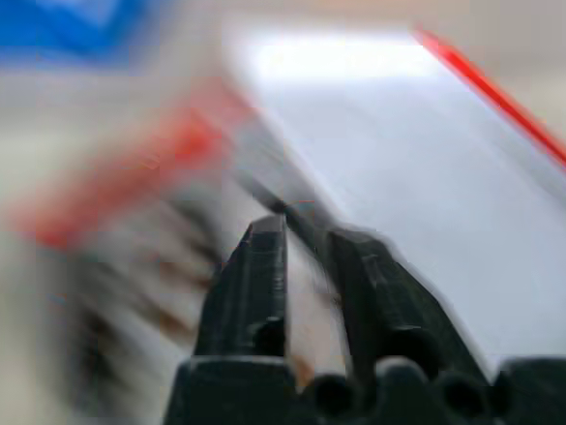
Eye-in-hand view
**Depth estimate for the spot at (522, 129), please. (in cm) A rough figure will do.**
Roughly 23 cm

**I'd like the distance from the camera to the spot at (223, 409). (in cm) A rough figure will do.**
Roughly 5 cm

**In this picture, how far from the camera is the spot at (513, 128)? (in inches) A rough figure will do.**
Roughly 9 in

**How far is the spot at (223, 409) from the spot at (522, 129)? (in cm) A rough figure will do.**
Roughly 24 cm

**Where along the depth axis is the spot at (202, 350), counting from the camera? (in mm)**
Roughly 66 mm

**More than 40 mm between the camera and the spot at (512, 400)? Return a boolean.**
True

